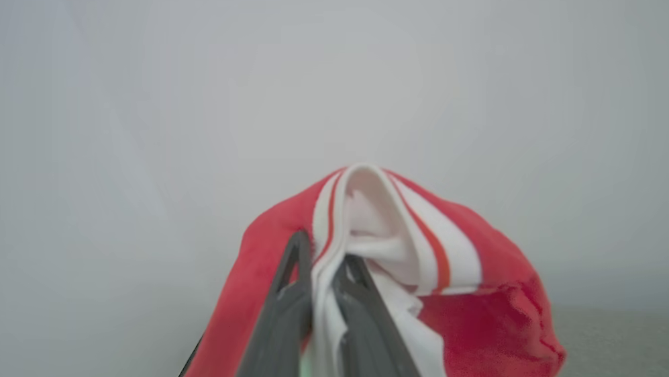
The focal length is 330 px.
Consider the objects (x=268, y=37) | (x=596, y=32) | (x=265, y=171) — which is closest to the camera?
(x=596, y=32)

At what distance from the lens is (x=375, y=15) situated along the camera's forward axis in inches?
15.22

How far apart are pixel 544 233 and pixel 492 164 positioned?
0.136 meters

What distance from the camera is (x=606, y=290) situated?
0.500 meters

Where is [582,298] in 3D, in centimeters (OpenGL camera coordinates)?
(39.0, -17.3, -51.7)

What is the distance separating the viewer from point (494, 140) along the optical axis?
1.410 feet

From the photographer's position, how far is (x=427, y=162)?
0.468 metres

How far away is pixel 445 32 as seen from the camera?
14.96 inches

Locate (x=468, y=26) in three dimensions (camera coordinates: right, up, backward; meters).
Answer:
(0.151, 0.183, -0.372)

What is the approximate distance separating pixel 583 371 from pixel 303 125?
0.448 meters

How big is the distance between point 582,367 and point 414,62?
0.392 metres

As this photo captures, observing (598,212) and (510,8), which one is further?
(598,212)

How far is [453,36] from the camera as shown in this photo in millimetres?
380

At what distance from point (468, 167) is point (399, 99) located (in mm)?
135

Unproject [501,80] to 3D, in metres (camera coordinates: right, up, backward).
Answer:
(0.197, 0.127, -0.392)

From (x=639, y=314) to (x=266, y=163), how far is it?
63.3 cm

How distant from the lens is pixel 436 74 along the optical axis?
0.405 m

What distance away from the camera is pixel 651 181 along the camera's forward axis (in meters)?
0.409

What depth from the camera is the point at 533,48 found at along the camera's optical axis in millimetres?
369

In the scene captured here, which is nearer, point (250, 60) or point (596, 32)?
point (596, 32)

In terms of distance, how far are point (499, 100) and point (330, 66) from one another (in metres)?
0.214

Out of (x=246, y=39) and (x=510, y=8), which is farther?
(x=246, y=39)

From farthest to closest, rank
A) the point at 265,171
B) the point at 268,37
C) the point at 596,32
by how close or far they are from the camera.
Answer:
the point at 265,171
the point at 268,37
the point at 596,32
